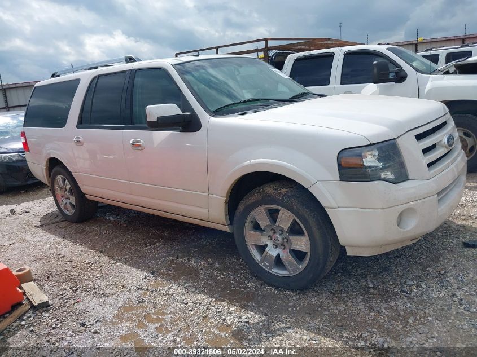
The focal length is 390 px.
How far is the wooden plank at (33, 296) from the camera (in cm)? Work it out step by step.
Endpoints: (26, 282), (45, 307)
True size ≈ 26.7 cm
Apparent size = √((45 − 26)² + (307 − 282)²) = 31 px
Distance = focal length × true size ÷ apparent size = 390 × 26.7 ÷ 31 = 335.9 cm
